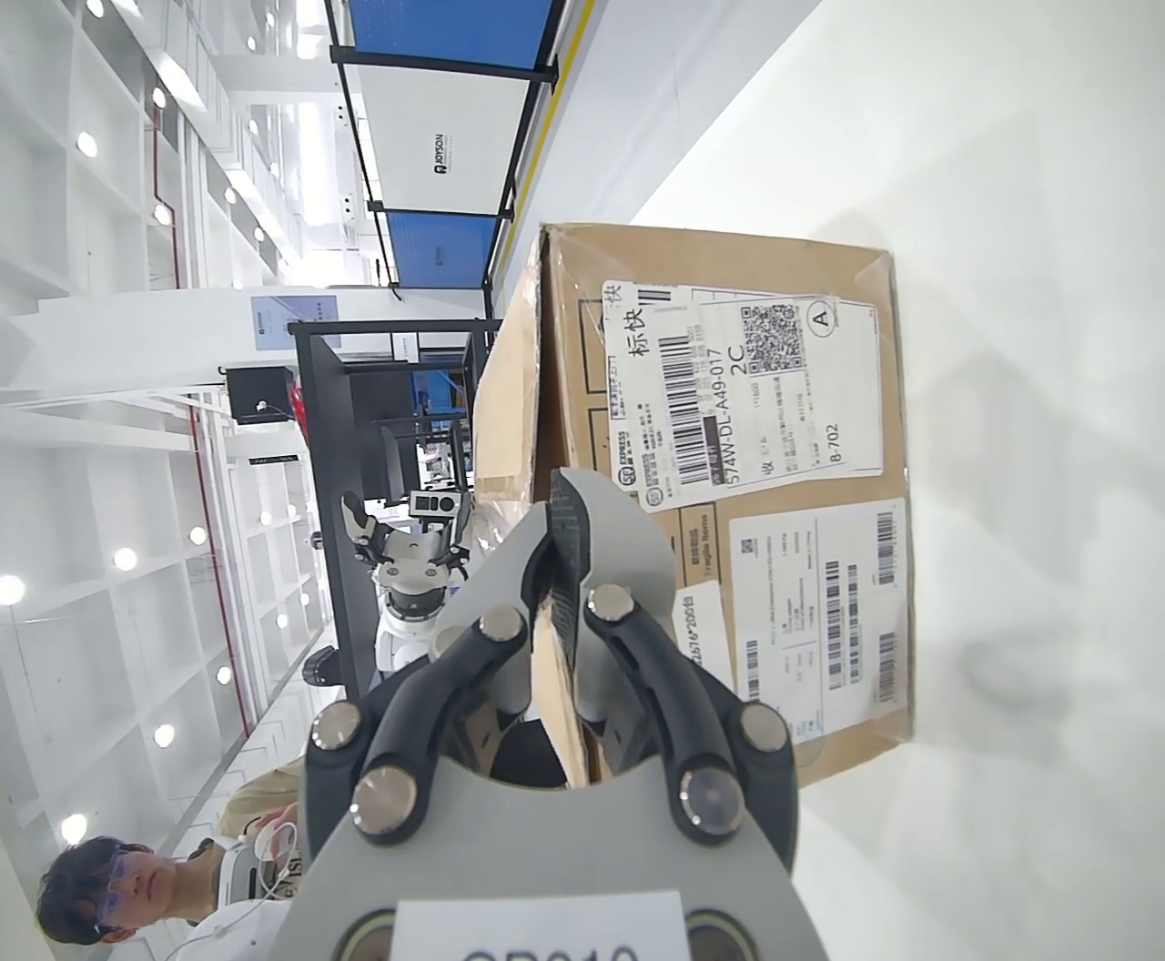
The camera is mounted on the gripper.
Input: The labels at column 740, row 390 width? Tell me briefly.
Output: About 0.082 m across.
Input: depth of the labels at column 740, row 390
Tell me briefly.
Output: About 0.177 m from the camera.
